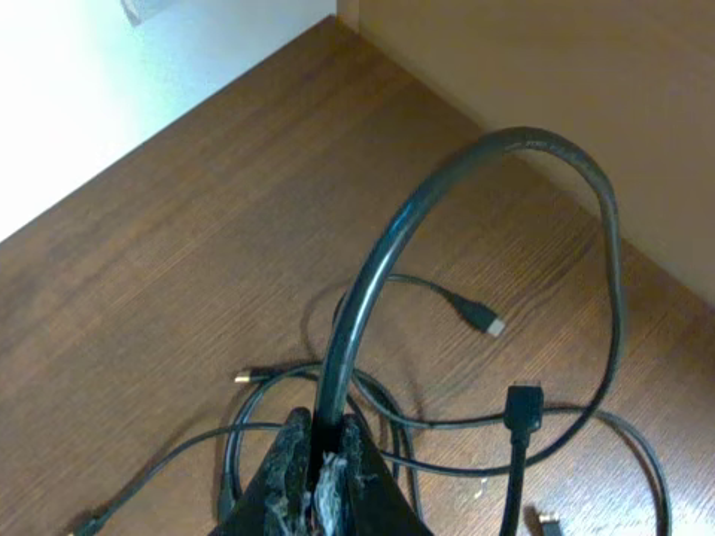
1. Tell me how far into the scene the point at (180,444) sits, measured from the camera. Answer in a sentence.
The estimated depth of the point at (180,444) from the camera is 40.8 cm.
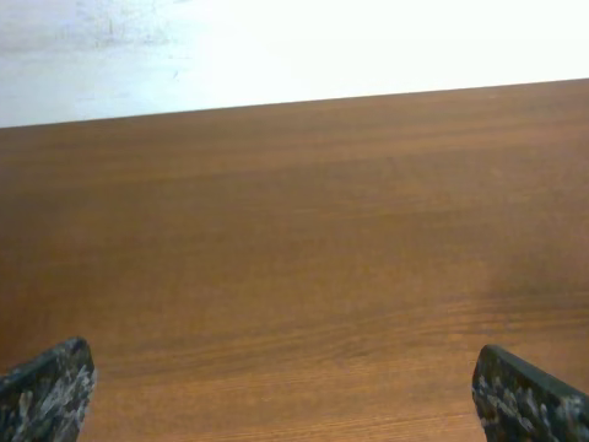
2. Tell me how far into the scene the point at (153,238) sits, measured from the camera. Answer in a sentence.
The estimated depth of the point at (153,238) from the camera is 47.8 cm.
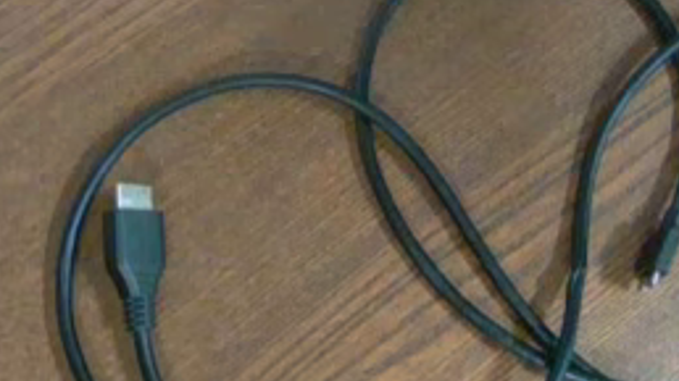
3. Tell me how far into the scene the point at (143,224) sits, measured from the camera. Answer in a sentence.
The estimated depth of the point at (143,224) from the camera is 30.4 cm.
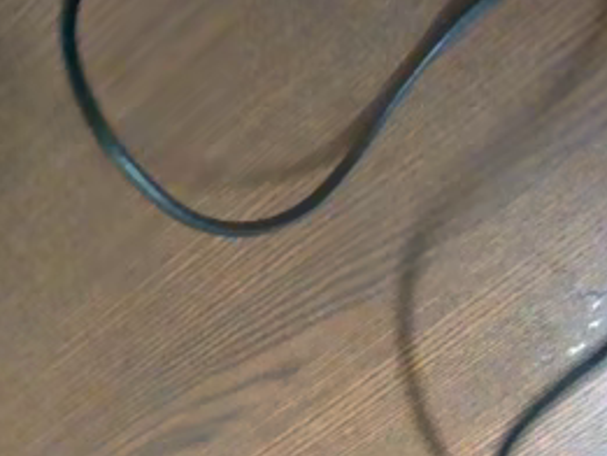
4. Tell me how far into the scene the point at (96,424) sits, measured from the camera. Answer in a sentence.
The estimated depth of the point at (96,424) from the camera is 33.9 cm.
